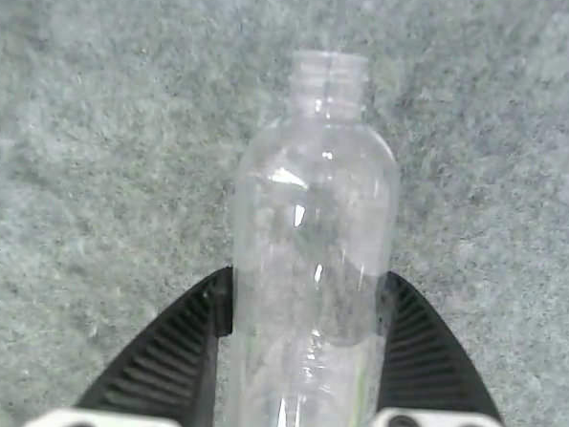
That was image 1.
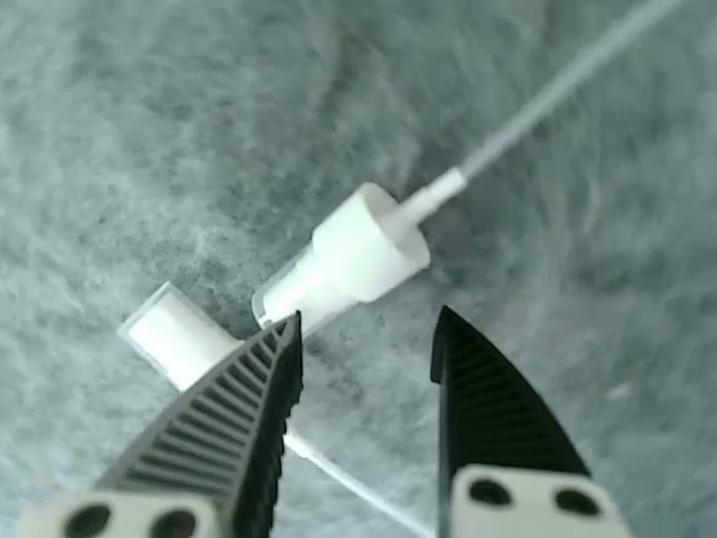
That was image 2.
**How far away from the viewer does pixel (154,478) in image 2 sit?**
3.3 inches from the camera.

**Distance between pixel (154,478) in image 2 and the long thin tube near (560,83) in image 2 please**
I'd say 5.1 inches.

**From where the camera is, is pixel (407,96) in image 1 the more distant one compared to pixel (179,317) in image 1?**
yep

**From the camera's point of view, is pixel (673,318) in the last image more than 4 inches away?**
yep

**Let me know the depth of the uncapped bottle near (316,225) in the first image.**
Around 5.9 inches.

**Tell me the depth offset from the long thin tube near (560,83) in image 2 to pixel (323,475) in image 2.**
Pixel (323,475) in image 2 sits 2.2 inches further back.

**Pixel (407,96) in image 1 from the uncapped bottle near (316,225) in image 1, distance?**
Just about 2.5 inches.

